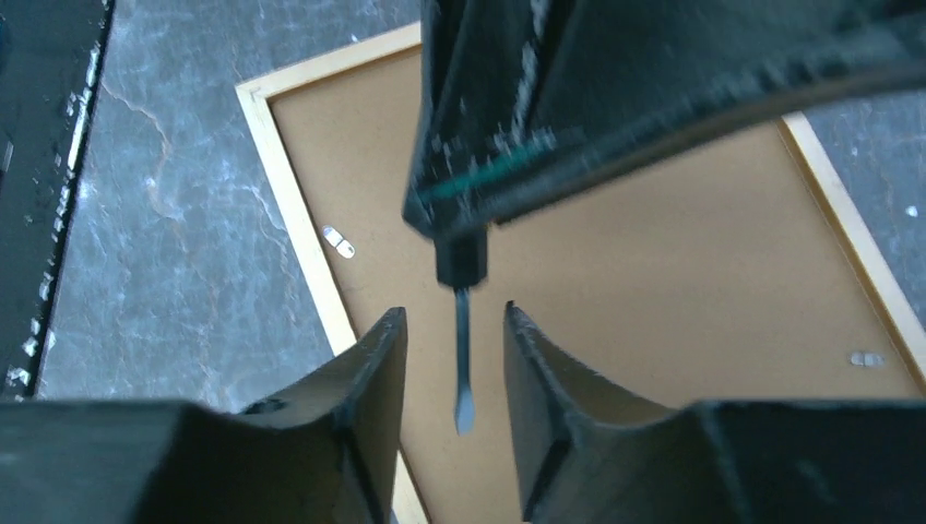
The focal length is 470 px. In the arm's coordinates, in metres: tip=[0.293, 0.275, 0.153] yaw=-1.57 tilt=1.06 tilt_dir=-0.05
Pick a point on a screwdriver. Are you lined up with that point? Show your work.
Screwdriver: at (461, 253)
Where the gripper would land if lowered straight down: (438, 330)
Offset right in the image ≈ -0.001 m
Offset up in the image ≈ 0.013 m
Image right, in the arm's axes = (cos(yaw), sin(yaw)) = (cos(-1.57), sin(-1.57)) = (0.001, -1.000)
Image up, in the arm's axes = (-sin(yaw), cos(yaw)) = (1.000, 0.001)
Move = offset right × image right + offset up × image up = -0.001 × (0.001, -1.000) + 0.013 × (1.000, 0.001) = (0.013, 0.001) m
Target = tip + move = (0.293, 0.275) + (0.013, 0.001) = (0.306, 0.276) m
Distance to move = √(0.013² + 0.001²) = 0.013 m
Lined up (within 0.02 m)? 0.013 < 0.02, so yes
